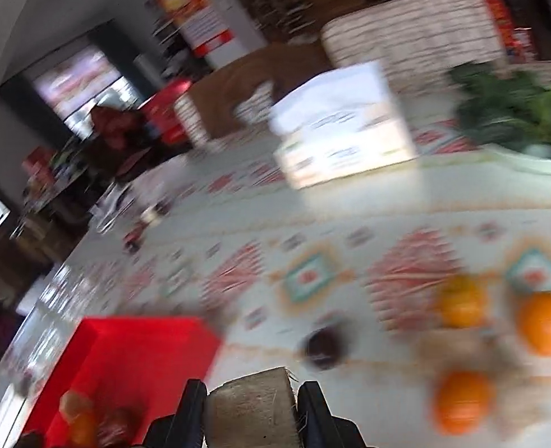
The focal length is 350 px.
depth to point (441,175)	30.5 centimeters
depth to point (202,155)	75.6 centimeters
depth to point (324,81)	35.2 centimeters
depth to point (55,207)	378.6 centimeters
